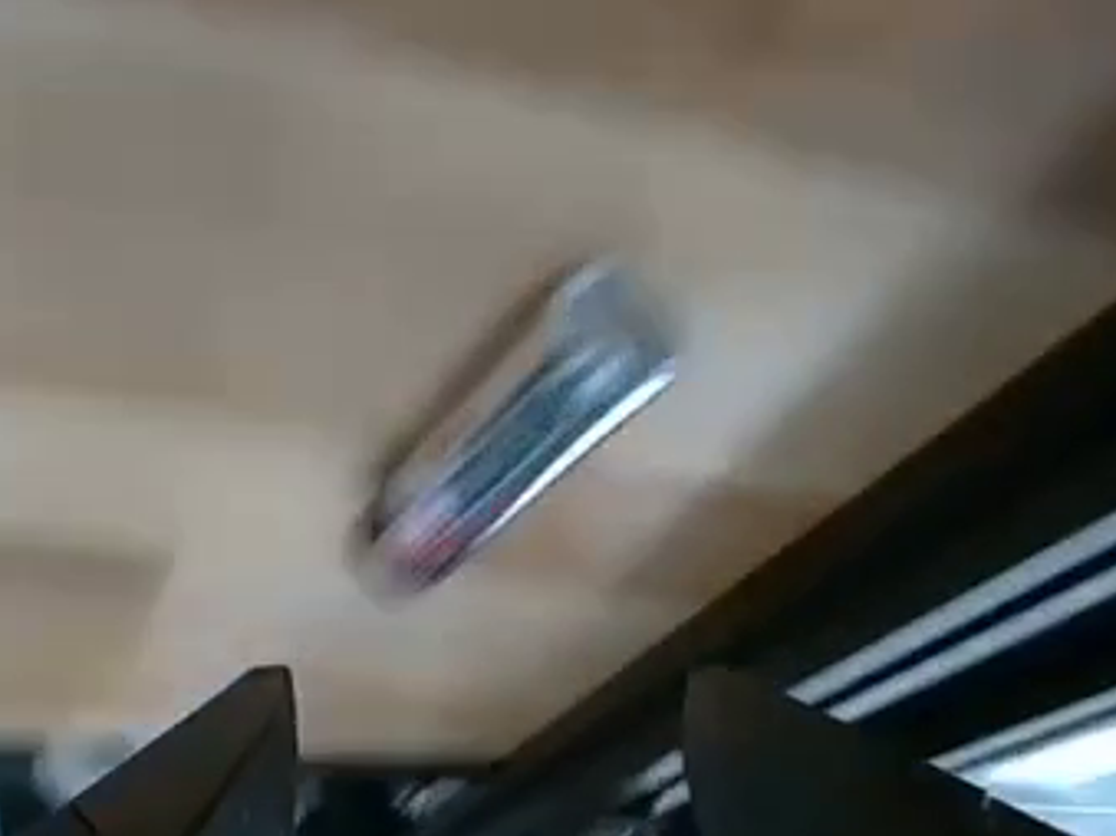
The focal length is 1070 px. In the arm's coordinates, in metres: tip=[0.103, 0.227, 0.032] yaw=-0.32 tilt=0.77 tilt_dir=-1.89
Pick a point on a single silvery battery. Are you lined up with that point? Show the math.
Single silvery battery: at (518, 422)
Going straight down, the gripper lands at: (498, 417)
Gap right in the picture ~ 0.002 m
Gap up in the picture ~ 0.000 m
Picture right, in the arm's axes = (cos(yaw), sin(yaw)) = (cos(-0.32), sin(-0.32)) = (0.949, -0.315)
Picture up, in the arm's axes = (-sin(yaw), cos(yaw)) = (0.315, 0.949)
Move = gap right * picture right + gap up * picture up = 0.002 * (0.949, -0.315) + 0.000 * (0.315, 0.949) = (0.002, -0.001) m
Goal = tip + move = (0.103, 0.227) + (0.002, -0.001) = (0.105, 0.226) m
Distance to move = sqrt(0.002**2 + (-0.001)**2) = 0.002 m
Lined up (within 0.02 m)? 0.002 < 0.02, so yes
